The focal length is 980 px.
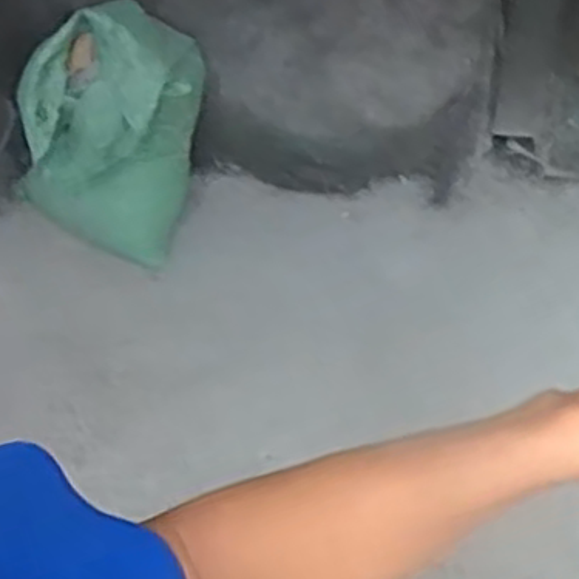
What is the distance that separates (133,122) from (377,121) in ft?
1.60

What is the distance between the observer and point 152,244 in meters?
2.08

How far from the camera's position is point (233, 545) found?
19.60 inches

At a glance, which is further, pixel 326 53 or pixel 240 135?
pixel 240 135

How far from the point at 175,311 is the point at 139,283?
3.60 inches

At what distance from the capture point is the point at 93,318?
6.375 ft

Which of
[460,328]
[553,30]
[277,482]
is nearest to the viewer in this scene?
[277,482]

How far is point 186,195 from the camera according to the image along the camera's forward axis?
203.1cm

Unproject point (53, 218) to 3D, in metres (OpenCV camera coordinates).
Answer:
(-0.483, -0.146, 2.026)

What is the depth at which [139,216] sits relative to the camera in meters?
2.03

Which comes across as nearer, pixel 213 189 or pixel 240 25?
pixel 240 25

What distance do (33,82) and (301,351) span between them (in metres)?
0.71

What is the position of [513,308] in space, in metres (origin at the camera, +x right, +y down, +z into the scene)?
(0.443, 0.037, 1.921)

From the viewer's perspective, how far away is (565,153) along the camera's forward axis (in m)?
1.85

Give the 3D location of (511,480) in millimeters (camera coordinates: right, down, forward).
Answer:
(111, 95, 488)

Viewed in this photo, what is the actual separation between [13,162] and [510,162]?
1.02 meters

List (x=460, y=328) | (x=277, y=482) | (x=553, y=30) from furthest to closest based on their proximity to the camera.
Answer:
(x=460, y=328) → (x=553, y=30) → (x=277, y=482)

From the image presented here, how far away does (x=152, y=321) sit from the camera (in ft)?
6.35

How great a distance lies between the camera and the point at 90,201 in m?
2.00

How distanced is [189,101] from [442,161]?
1.696ft

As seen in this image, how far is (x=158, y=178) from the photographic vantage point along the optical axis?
1979 mm

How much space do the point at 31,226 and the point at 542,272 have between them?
1.04 m

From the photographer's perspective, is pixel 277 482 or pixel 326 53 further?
pixel 326 53
